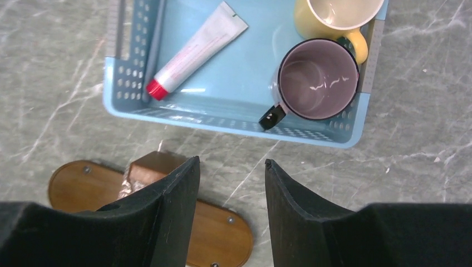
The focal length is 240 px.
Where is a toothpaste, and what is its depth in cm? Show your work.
Location: (223, 27)
Edge pixels: (153, 96), (235, 14)
Size in the image = √((235 − 153)² + (96 − 14)²) = 116 px
Physical size ≈ 16.1 cm
Distance from the camera = focal length × physical size / size in the image = 240 × 16.1 / 116 = 33.3 cm
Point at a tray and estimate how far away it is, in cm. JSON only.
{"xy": [220, 102], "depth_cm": 35.1}
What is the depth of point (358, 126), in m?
0.272
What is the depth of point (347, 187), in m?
0.366
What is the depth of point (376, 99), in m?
0.350
